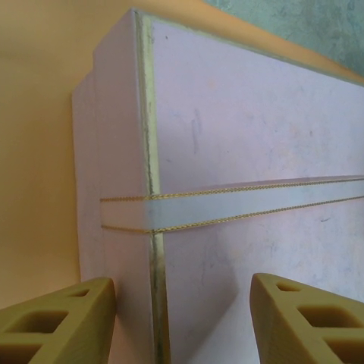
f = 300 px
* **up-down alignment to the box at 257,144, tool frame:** up: 0.038 m
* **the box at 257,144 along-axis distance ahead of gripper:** 0.029 m
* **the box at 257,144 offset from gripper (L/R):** right: 0.026 m
